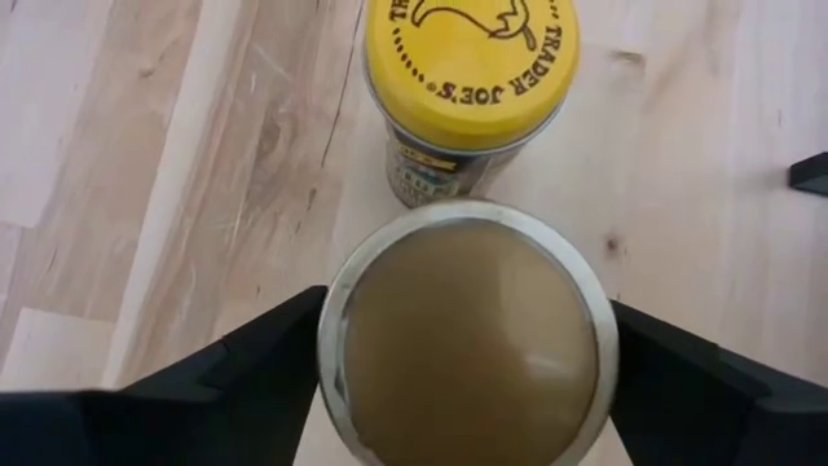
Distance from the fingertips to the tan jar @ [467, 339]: 3.2 cm.
